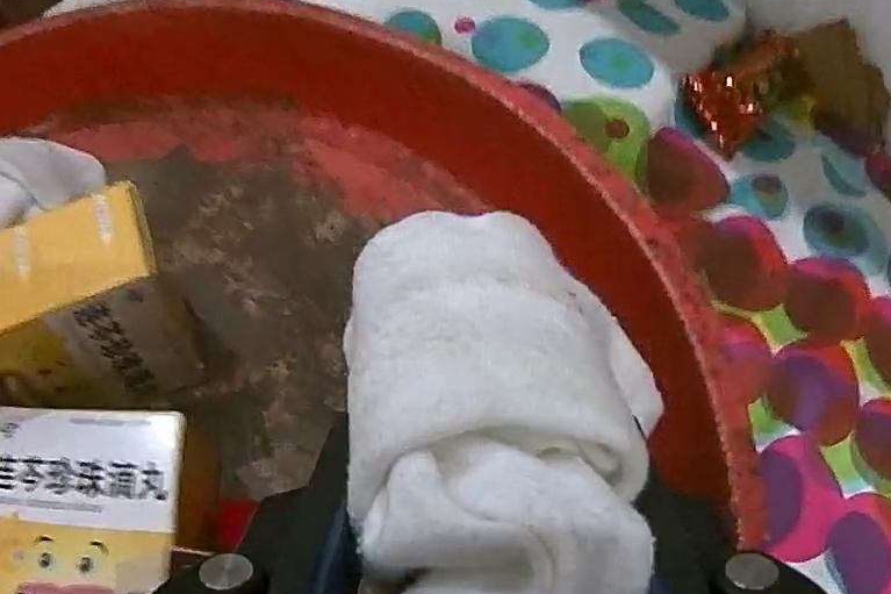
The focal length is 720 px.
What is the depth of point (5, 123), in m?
0.230
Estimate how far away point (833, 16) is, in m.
0.253
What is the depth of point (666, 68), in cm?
24.8
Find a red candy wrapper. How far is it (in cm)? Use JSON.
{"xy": [731, 97], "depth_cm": 25.0}
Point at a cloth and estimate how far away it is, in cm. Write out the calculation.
Location: (505, 407)
Edges: (348, 498), (638, 492)
Span in pixels = sqrt((638 - 348)^2 + (498 - 492)^2) = 290 px
Real span ≈ 3.9 cm
Depth = focal length * real span / span in pixels = 720 * 3.9 / 290 = 9.7 cm
